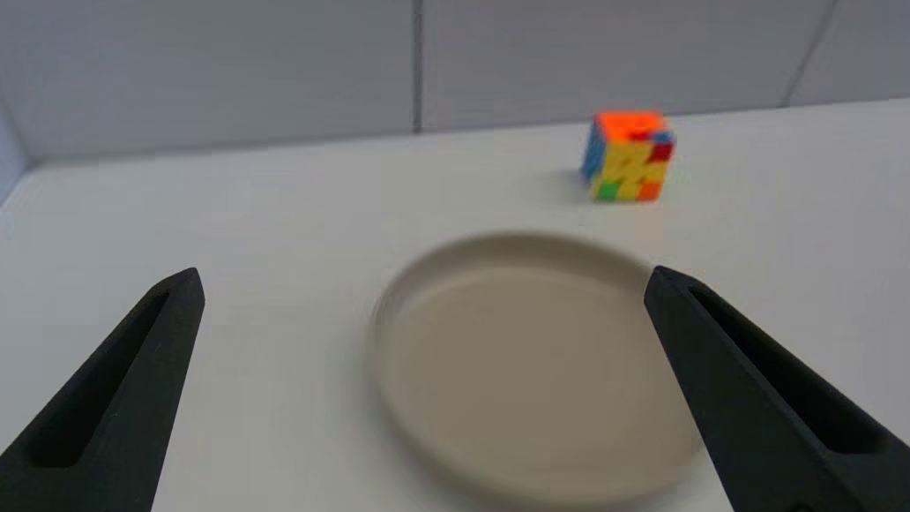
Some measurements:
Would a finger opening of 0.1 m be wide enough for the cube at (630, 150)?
yep
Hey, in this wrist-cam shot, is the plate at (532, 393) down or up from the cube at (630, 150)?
down
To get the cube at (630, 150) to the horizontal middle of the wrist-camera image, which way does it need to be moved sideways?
left
